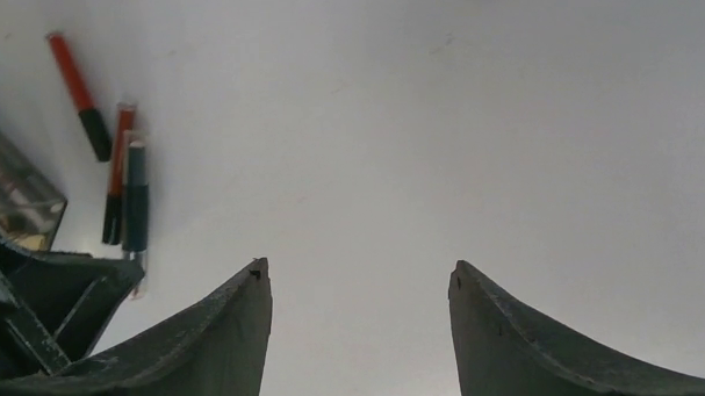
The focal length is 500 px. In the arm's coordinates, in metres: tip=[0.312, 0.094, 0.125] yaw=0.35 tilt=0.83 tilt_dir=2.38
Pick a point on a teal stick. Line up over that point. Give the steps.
Teal stick: at (136, 194)
Where the gripper would land: (465, 209)
Offset right in the image ~ -0.227 m
Offset up in the image ~ -0.004 m
Image right, in the arm's axes = (cos(yaw), sin(yaw)) = (cos(0.35), sin(0.35)) = (0.939, 0.343)
Image up, in the arm's axes = (-sin(yaw), cos(yaw)) = (-0.343, 0.939)
Move = offset right * image right + offset up * image up = -0.227 * (0.939, 0.343) + (-0.004) * (-0.343, 0.939) = (-0.212, -0.082) m
Target = tip + move = (0.312, 0.094) + (-0.212, -0.082) = (0.100, 0.012) m
Length of the move = sqrt((-0.212)**2 + (-0.082)**2) = 0.227 m
Lined up already (within 0.02 m)? 0.227 >= 0.02, so no
